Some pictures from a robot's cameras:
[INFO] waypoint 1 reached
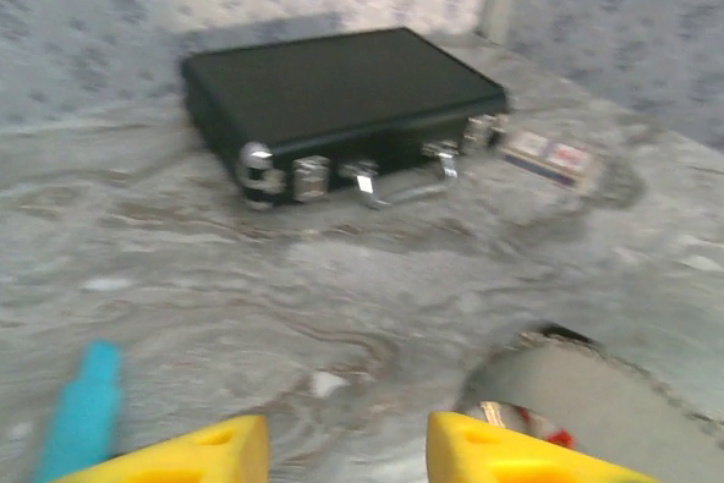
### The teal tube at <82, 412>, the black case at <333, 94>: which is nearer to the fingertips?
the teal tube

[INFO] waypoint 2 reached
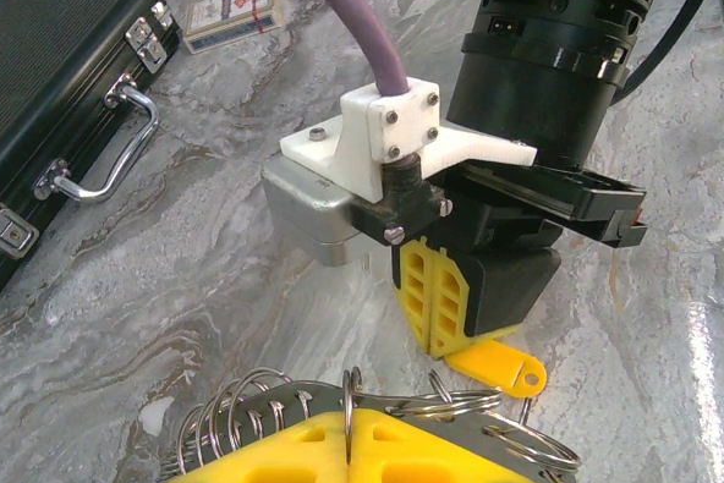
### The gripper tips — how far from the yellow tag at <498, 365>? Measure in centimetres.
approximately 14.5cm

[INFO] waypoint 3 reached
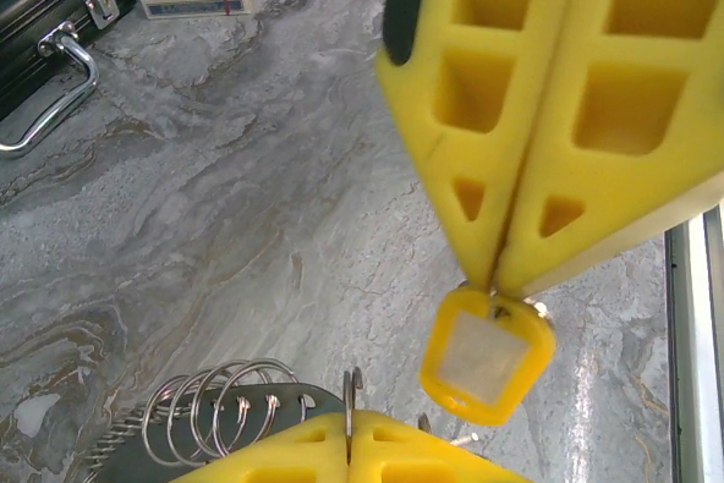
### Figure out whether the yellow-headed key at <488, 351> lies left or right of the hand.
right

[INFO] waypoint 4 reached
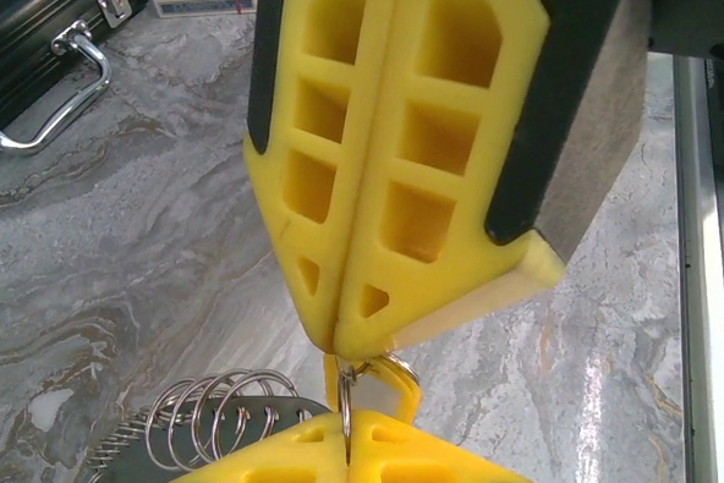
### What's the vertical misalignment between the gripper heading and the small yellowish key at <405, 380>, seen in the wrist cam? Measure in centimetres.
up: 0.6cm

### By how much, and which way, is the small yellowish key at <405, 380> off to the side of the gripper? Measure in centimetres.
right: 1.3cm

